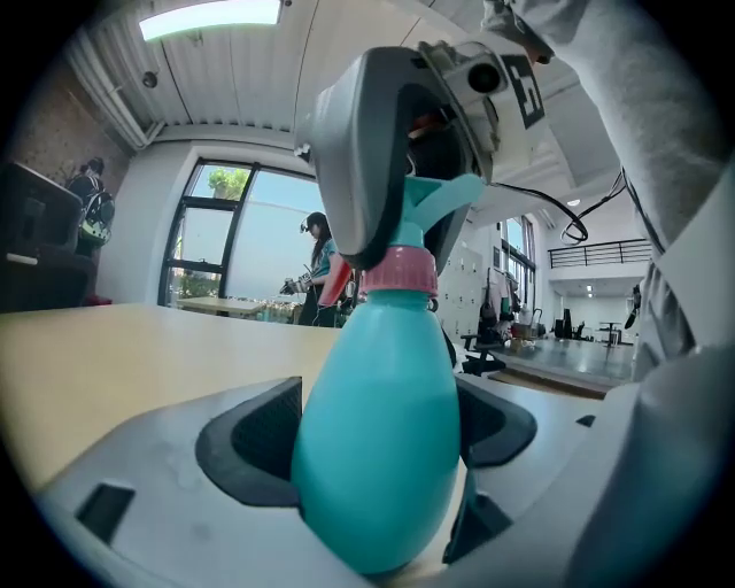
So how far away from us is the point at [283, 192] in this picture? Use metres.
2.06 metres
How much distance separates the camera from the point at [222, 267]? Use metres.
1.75 metres
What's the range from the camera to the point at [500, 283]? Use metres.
2.97 metres
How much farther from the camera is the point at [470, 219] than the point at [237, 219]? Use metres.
1.37 metres
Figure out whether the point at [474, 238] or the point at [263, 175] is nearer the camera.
The point at [263, 175]
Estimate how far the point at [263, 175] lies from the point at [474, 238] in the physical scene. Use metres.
3.92 metres
